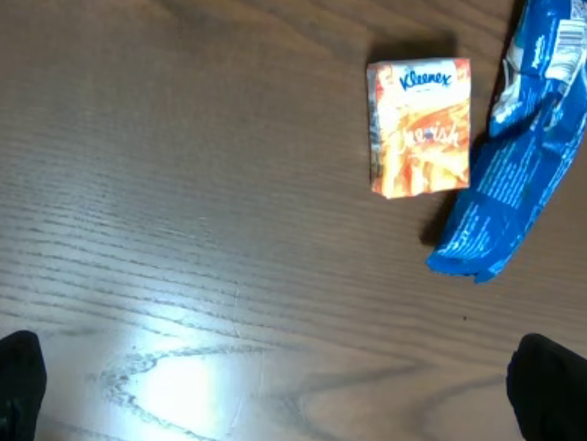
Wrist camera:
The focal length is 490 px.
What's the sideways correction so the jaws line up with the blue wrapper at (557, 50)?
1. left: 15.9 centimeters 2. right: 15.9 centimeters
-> 2
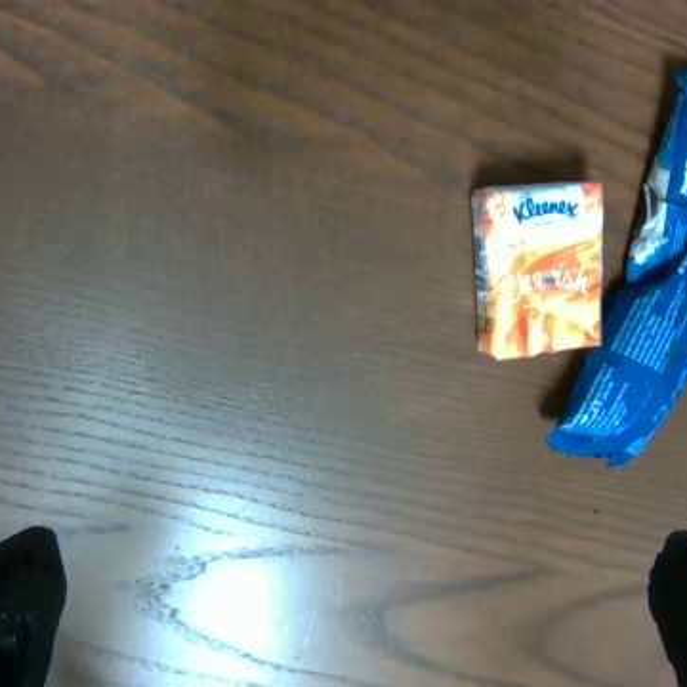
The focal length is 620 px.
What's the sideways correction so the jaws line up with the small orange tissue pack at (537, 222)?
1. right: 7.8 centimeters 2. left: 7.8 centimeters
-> 1
